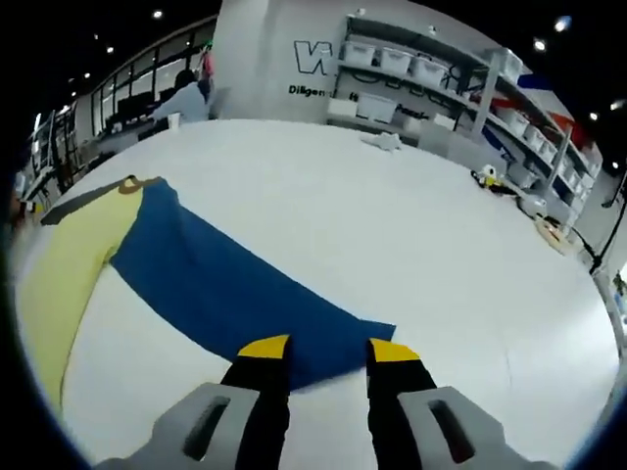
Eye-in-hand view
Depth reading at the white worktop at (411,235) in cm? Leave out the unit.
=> 27.3
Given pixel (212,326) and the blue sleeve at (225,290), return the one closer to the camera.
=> pixel (212,326)
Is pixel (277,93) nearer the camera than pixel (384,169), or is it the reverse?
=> pixel (384,169)
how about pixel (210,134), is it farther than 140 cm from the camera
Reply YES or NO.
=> NO
